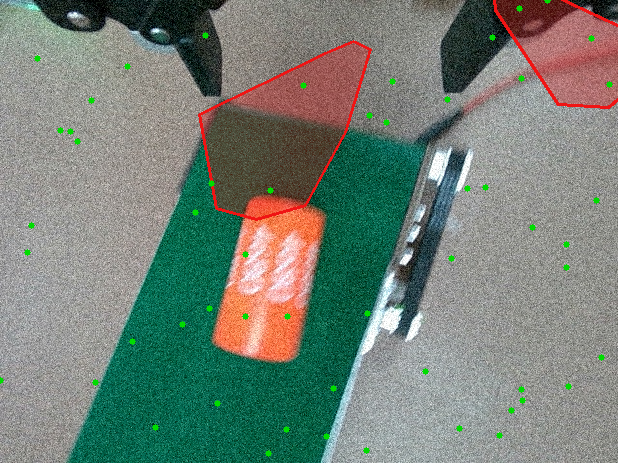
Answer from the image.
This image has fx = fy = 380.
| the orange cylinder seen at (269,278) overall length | 9.1 cm |
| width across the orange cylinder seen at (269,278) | 4.9 cm |
